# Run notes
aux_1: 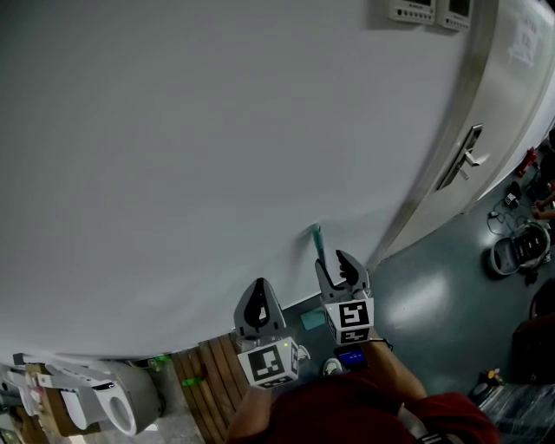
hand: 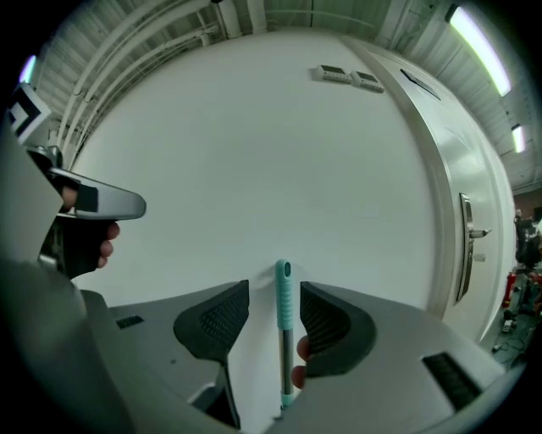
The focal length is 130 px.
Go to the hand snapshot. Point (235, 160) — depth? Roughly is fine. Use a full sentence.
Looking through the camera, point (235, 160) is about 22 cm away.
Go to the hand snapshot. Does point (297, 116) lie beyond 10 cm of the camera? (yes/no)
Yes
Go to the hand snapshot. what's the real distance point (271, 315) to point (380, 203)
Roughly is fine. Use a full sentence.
Point (271, 315) and point (380, 203) are 28 cm apart.
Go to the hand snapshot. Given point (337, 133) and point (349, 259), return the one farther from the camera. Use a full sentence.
Of the pair point (337, 133) and point (349, 259), the one farther out is point (337, 133).
